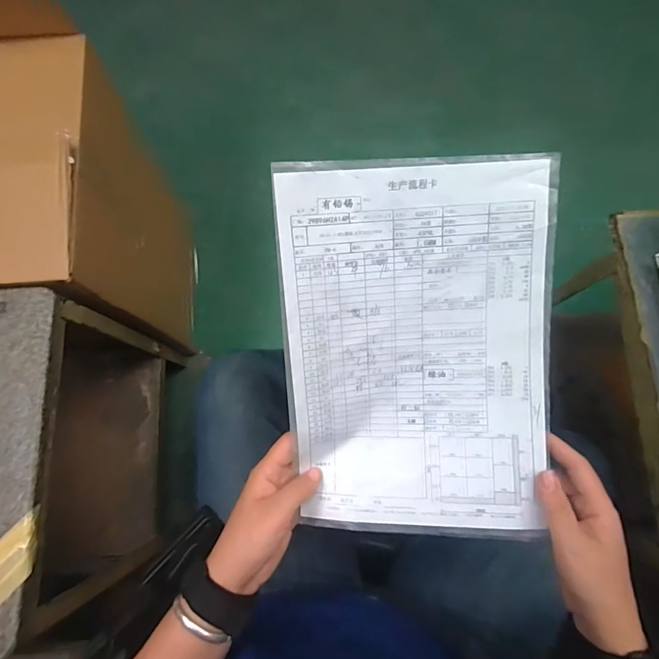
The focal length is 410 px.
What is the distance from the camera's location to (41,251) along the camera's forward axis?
0.528 metres

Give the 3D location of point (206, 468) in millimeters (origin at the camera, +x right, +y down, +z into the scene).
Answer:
(-155, 174, 517)

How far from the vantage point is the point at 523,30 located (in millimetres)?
1537

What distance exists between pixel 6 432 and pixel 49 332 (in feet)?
0.410

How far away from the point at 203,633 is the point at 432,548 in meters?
0.290

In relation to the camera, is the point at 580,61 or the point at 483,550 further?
the point at 580,61

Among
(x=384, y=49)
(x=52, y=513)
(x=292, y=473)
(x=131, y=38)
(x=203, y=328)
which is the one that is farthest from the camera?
(x=384, y=49)

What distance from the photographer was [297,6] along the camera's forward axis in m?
1.541

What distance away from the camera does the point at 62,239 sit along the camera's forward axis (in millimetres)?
533

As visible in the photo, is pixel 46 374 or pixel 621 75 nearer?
pixel 46 374

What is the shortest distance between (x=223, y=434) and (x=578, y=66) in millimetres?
1789

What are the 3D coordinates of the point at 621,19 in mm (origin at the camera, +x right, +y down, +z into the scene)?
(979, -1041, 1382)

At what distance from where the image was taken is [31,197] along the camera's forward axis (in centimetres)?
53.5

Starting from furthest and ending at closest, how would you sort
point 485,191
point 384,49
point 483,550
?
point 384,49
point 483,550
point 485,191

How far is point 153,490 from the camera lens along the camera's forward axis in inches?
32.25

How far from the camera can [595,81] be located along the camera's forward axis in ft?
4.812

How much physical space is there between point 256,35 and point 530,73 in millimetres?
1054

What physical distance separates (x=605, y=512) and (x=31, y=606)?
617mm

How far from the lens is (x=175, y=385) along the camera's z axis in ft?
3.231

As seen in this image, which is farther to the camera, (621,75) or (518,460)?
(621,75)

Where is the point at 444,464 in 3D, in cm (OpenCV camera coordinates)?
(9.9, 11.6, 35.4)

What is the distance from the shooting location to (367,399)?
14.23 inches

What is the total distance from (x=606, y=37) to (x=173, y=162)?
1519mm
